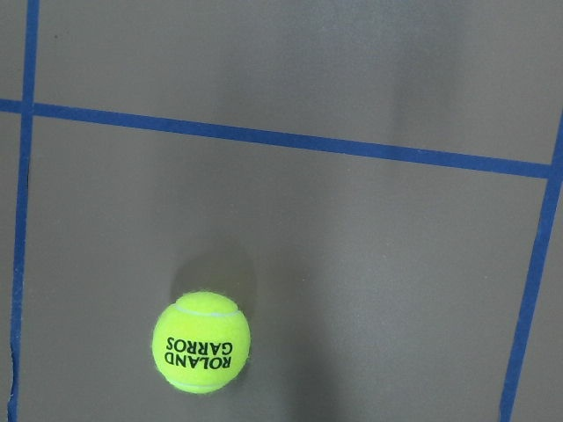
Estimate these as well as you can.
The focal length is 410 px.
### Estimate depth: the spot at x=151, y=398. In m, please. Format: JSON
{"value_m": 0.342}

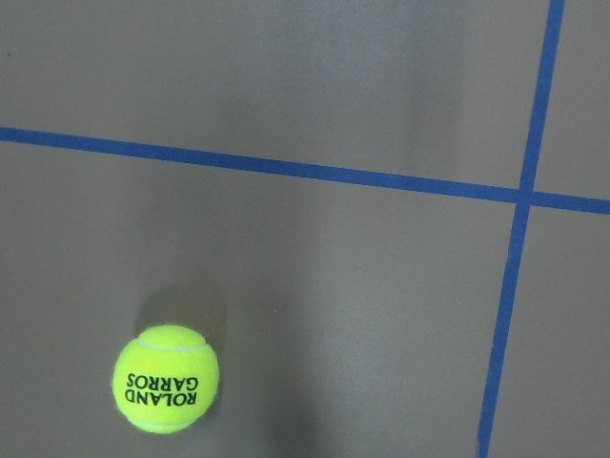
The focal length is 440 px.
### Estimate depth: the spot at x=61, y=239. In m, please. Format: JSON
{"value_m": 0.330}

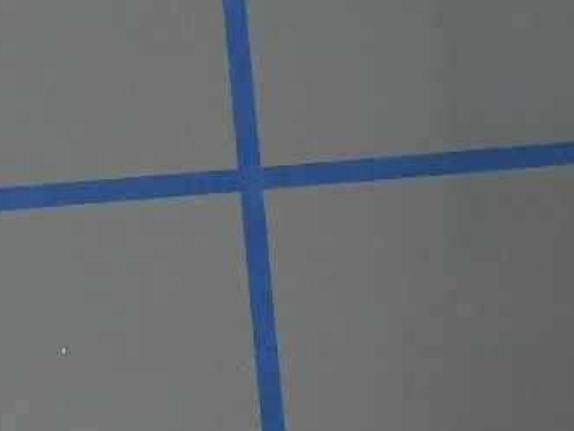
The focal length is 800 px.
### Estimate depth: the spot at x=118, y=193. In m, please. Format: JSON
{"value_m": 0.349}

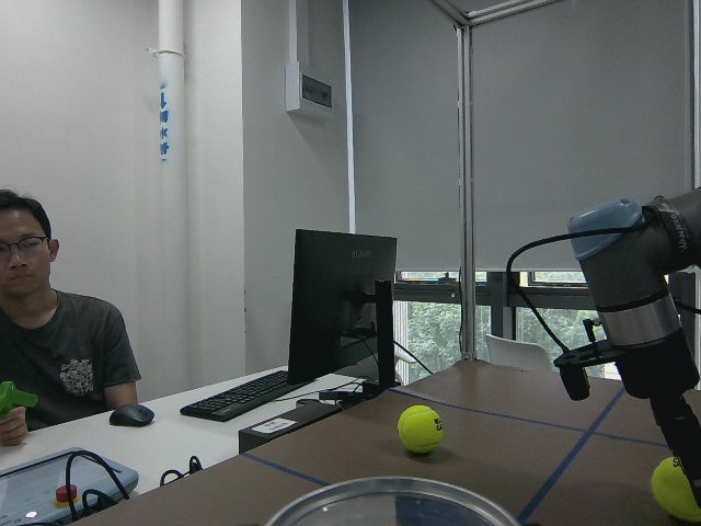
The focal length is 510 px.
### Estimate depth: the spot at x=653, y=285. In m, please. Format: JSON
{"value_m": 0.505}

